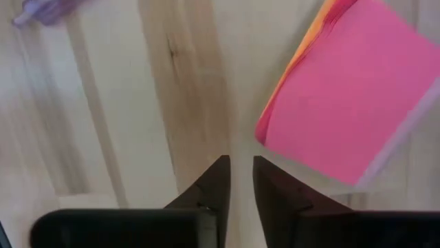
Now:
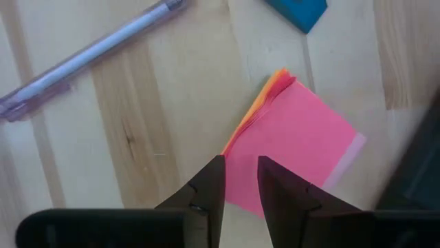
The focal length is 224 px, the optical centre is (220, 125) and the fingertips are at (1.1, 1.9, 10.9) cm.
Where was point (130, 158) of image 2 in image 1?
[173, 76]
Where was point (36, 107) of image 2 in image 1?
[71, 9]
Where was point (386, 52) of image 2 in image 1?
out of view
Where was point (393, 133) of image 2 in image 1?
out of view
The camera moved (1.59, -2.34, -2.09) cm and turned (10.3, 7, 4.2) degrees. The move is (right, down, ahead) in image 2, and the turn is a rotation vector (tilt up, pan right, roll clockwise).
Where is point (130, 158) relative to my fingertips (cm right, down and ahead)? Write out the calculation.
Match in image 1: (173, 76)
Lens distortion: small
Without the rotation = (173, 76) rotated by (-10.3, -7, -4.2) degrees = (143, 121)
Disparity in y = 121 - 158 = -37 px
Pixels from centre = 121 - 125 = -4 px
Depth = (focal length * move down - pixels from centre * move ahead) / disparity = (224 * (-2.34) - (-4) * (-2.09)) / (-37) = (-524.16 - 8.36) / (-37) = -532.52 / (-37) = 14.4 cm
Right of the camera = (x - centre x) * depth / focal length = (130 - 220) * 14.4 / 224 = -5.8 cm
Down from the camera = (y - centre y) * depth / focal length = (158 - 125) * 14.4 / 224 = 2.1 cm
From the fingertips = (right, down, depth) - fingertips = (-5.8, 2.1, 14.4) - (1.1, 1.9, 10.9) = (-6.9, 0.2, 3.5) cm
Is that point where the fingertips would close? no
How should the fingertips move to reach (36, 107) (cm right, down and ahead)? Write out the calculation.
Match in image 1: (71, 9)
Lens distortion: small
Without the rotation = (71, 9) rotated by (-10.3, -7, -4.2) degrees = (34, 60)
Disparity in y = 60 - 107 = -47 px
Pixels from centre = 60 - 125 = -65 px
Depth = (focal length * move down - pixels from centre * move ahead) / disparity = (224 * (-2.34) - (-65) * (-2.09)) / (-47) = (-524.16 - 135.85) / (-47) = -660.01 / (-47) = 14.0 cm
Right of the camera: about -11.7 cm
Down from the camera: about -1.2 cm
From the fingertips = (right, down, depth) - fingertips = (-11.7, -1.2, 14.0) - (1.1, 1.9, 10.9) = (-12.8, -3.1, 3.1) cm
Is that point where the fingertips would close? no
